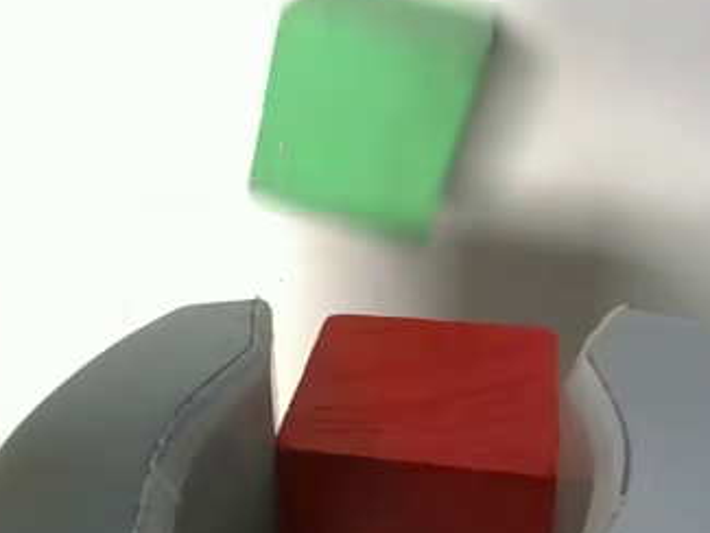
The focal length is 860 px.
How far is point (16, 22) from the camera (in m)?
0.216
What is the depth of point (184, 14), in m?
0.204
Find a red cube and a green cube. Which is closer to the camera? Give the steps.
Red cube: at (418, 435), depth ≈ 11.8 cm
Green cube: at (374, 68), depth ≈ 16.2 cm
Depths: 11.8 < 16.2
Closer to the camera: red cube
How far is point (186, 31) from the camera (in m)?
0.206
